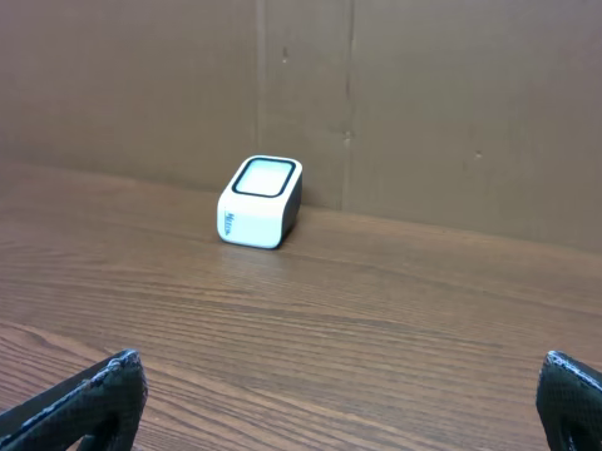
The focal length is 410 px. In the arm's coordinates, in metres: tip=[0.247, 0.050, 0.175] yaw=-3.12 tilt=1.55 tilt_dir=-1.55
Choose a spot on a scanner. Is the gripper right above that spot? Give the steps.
Scanner: at (261, 202)
Spot straight below the gripper: below the image
Error right in the image ~ -0.093 m
Error up in the image ~ 0.412 m
Image right, in the arm's axes = (cos(yaw), sin(yaw)) = (cos(-3.12), sin(-3.12)) = (-1.000, -0.022)
Image up, in the arm's axes = (-sin(yaw), cos(yaw)) = (0.022, -1.000)
Move = error right * image right + error up * image up = -0.093 * (-1.000, -0.022) + 0.412 * (0.022, -1.000) = (0.102, -0.410) m
New position = tip + move = (0.247, 0.050) + (0.102, -0.410) = (0.349, -0.360) m
Distance to move = sqrt(0.102**2 + (-0.410)**2) = 0.422 m
Lined up (within 0.02 m)? 0.422 >= 0.02, so no
